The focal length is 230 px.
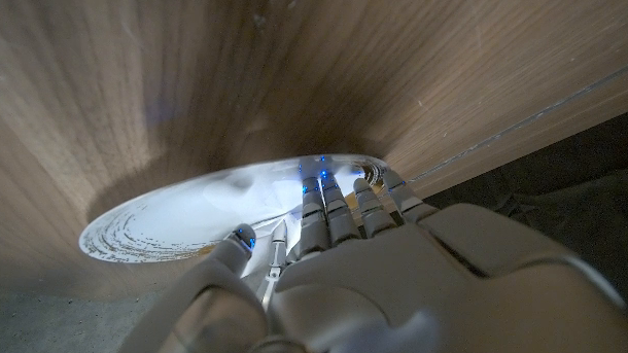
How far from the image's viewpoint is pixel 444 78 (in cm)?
9.9

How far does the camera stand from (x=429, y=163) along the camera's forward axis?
0.195m

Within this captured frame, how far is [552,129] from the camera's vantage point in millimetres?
210

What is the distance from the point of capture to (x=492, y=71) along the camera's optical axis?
0.105m

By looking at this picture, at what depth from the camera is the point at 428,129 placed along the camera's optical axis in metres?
0.138

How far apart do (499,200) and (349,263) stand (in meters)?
0.546

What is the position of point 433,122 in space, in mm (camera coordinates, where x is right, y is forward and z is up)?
(69, 133, 28)

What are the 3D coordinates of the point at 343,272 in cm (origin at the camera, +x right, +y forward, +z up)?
(0.8, 6.2, -2.4)

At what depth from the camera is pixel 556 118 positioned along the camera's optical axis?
190 millimetres

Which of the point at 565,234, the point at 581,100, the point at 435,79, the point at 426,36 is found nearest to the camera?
the point at 426,36

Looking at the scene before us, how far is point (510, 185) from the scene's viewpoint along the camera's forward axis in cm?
45.6

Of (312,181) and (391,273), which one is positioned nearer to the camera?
(391,273)

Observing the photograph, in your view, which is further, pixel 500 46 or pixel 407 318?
pixel 500 46

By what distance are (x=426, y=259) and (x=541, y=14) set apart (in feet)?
0.305

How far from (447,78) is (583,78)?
0.359 ft

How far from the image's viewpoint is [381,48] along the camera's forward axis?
7.6 cm

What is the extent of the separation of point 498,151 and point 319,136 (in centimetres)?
21.6
